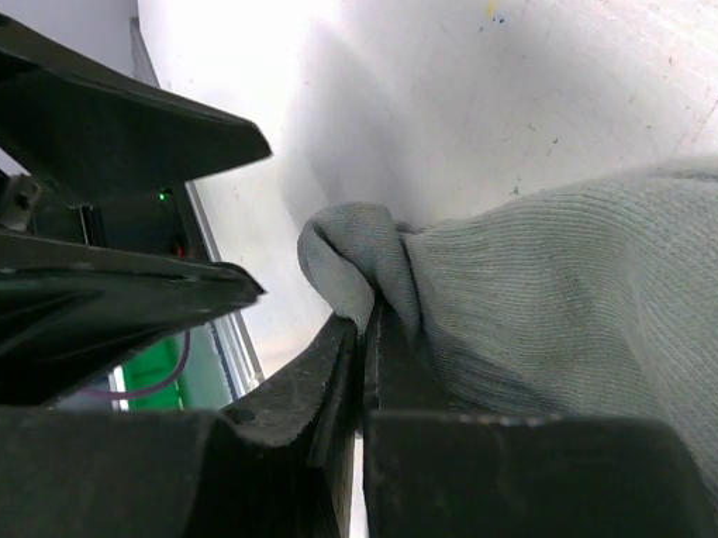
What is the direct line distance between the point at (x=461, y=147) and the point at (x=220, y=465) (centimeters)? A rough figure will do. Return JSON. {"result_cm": 9}
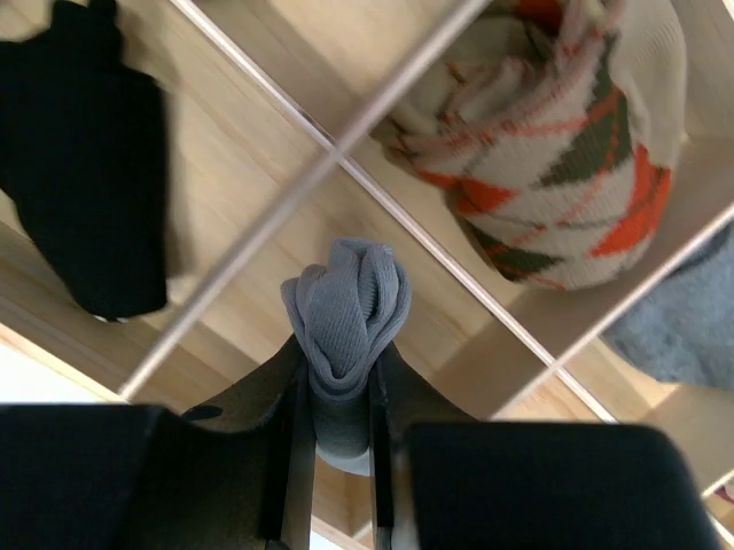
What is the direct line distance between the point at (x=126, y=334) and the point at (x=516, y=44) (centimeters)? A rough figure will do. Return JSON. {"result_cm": 17}
